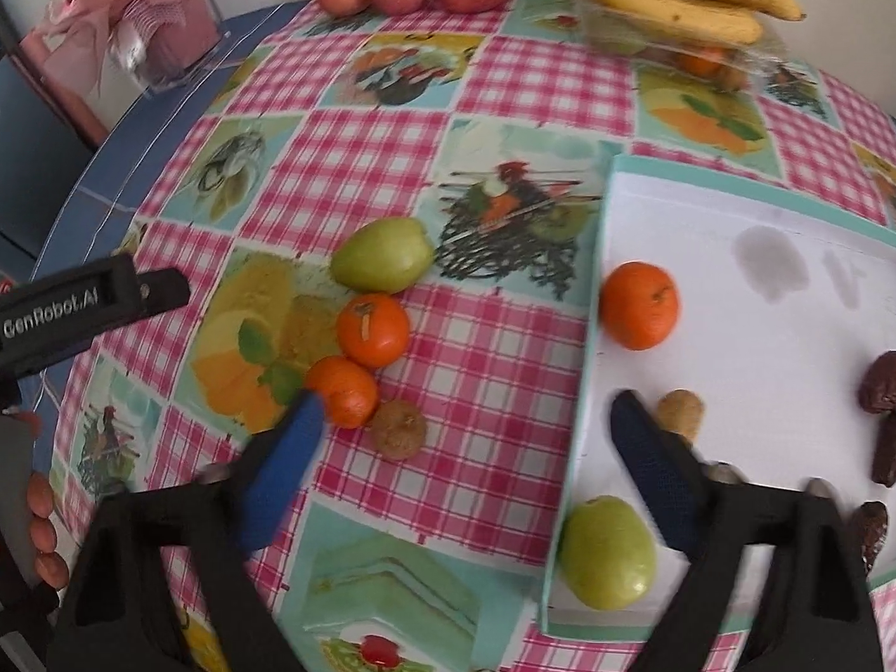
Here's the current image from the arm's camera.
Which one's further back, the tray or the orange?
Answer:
the tray
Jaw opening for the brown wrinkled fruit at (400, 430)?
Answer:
1.0 inches
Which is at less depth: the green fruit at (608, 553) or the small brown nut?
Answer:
the green fruit
